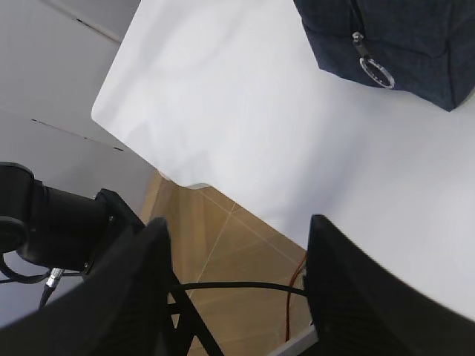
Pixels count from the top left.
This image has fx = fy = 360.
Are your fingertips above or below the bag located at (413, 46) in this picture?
below
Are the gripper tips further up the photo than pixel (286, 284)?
yes
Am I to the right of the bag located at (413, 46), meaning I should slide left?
no
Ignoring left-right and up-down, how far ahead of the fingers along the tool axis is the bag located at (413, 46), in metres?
0.118 m
